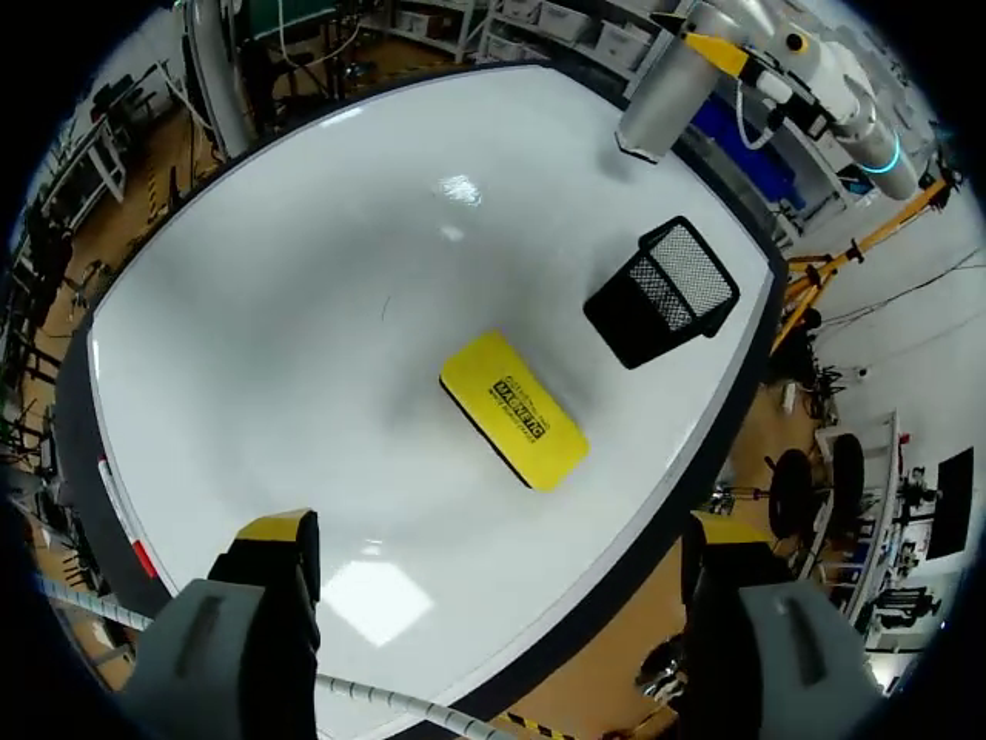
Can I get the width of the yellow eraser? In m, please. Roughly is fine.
0.05 m

